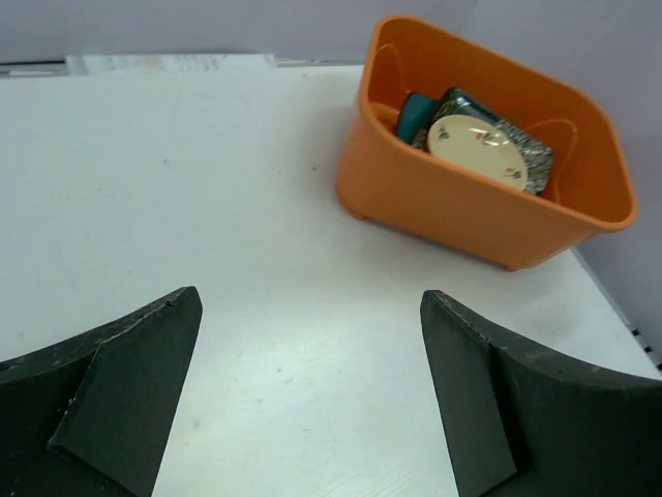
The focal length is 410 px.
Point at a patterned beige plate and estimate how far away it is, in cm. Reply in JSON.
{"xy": [462, 140], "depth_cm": 57.2}
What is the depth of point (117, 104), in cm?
55.5
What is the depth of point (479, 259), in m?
0.613
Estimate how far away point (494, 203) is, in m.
0.478
